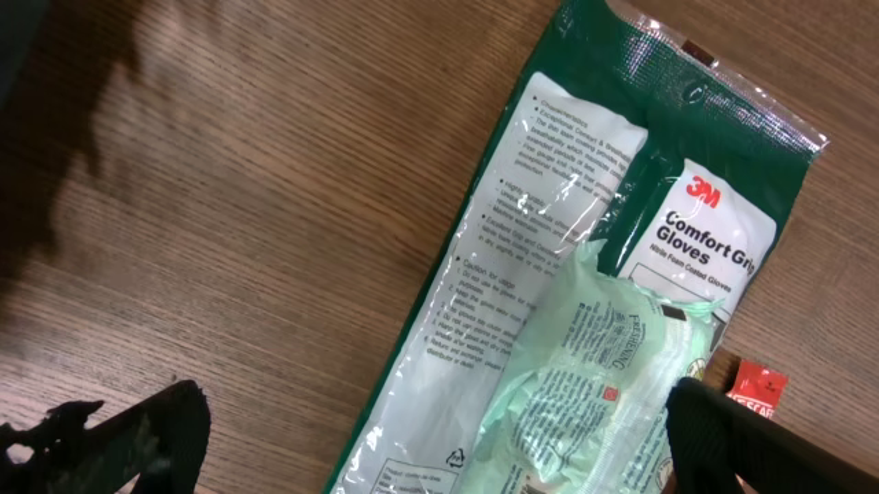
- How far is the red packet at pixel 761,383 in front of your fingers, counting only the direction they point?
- 8 centimetres
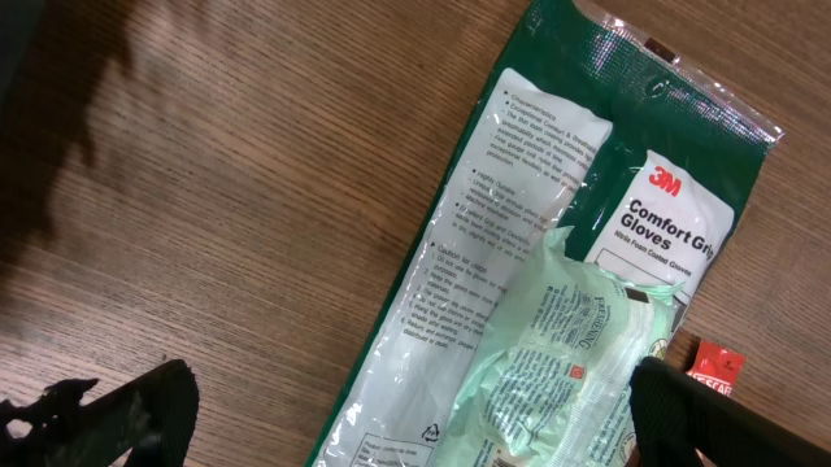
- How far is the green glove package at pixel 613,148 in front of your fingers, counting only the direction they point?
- 11 centimetres
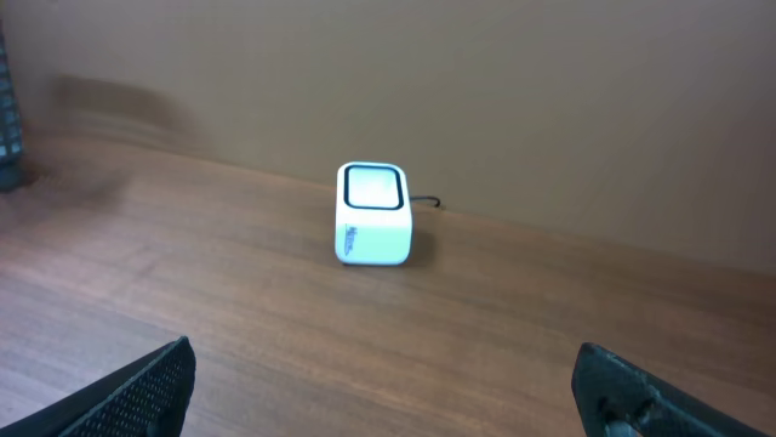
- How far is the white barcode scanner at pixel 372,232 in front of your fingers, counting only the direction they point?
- 33 centimetres
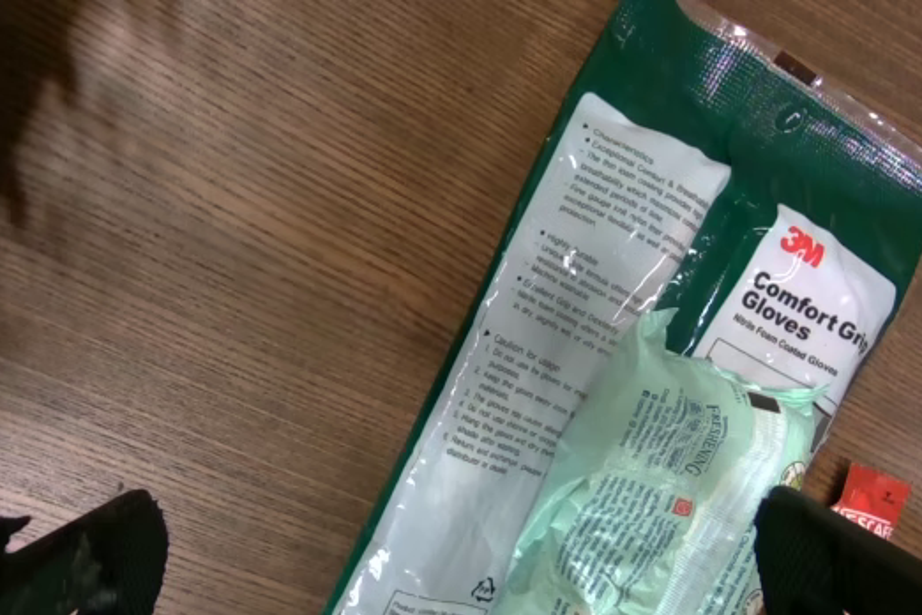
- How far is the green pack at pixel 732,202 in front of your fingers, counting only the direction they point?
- 10 centimetres
